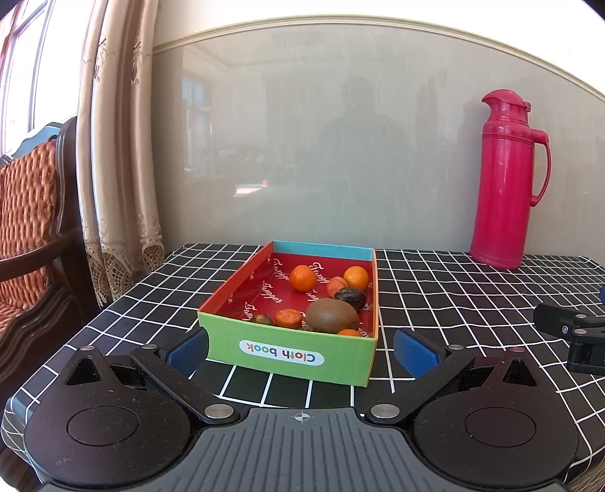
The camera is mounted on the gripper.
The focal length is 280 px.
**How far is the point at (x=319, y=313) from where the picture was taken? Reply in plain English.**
The image puts the point at (x=319, y=313) at a depth of 29.1 centimeters.

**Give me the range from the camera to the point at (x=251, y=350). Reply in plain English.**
The point at (x=251, y=350) has a depth from the camera of 24.8 centimeters.

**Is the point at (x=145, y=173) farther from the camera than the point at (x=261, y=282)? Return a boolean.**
True

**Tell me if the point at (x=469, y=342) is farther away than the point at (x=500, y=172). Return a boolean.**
False

